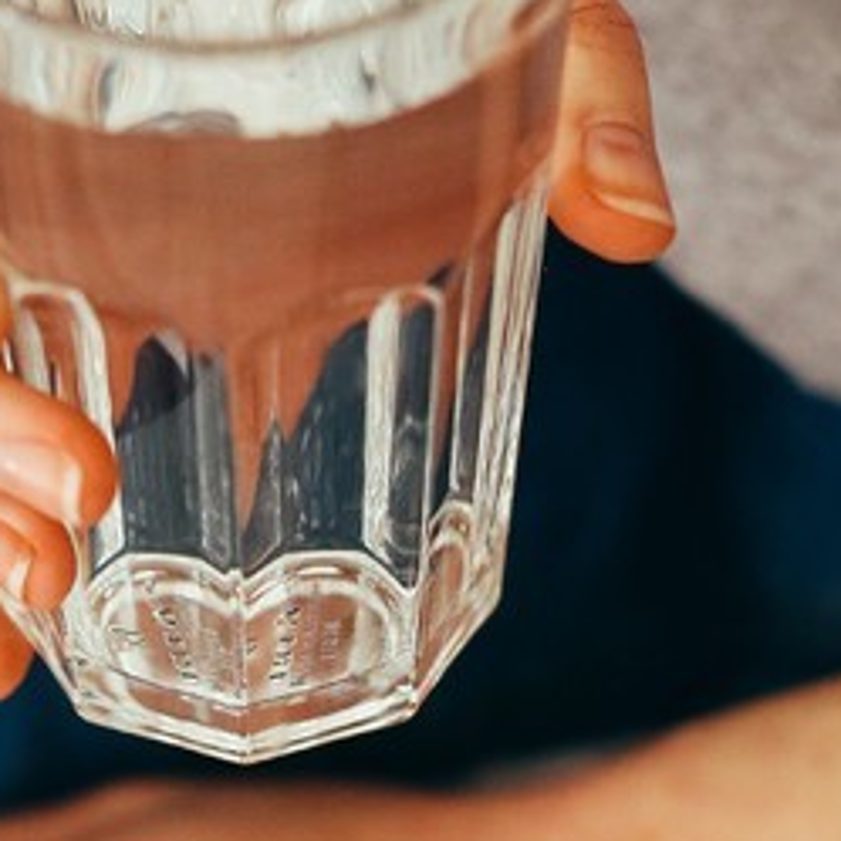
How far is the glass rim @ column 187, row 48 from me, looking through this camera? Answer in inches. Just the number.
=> 15.2
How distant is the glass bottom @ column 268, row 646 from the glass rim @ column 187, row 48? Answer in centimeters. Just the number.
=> 13.2
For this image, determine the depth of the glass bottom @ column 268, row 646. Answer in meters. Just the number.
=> 0.494
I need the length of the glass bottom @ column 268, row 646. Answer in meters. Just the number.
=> 0.060
